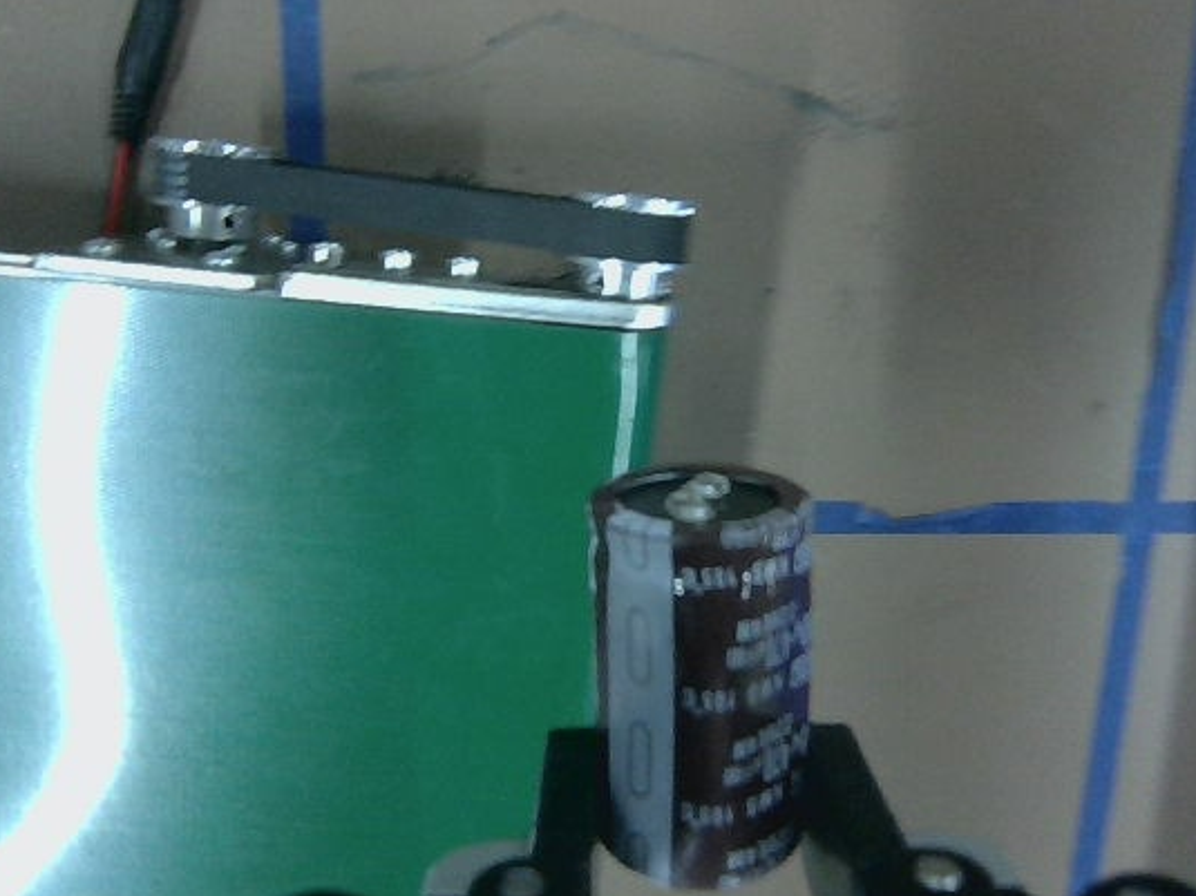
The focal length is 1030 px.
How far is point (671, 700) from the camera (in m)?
0.13
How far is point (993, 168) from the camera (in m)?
0.28
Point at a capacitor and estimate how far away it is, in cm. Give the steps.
Position in the image: (700, 561)
Opposite edges: (700, 468), (700, 888)
Size in pixels = 888 − 468 = 420 px
Real size ≈ 5.6 cm
Depth = focal length × real size / size in pixels = 1030 × 5.6 / 420 = 13.7 cm
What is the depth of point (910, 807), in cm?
32.3
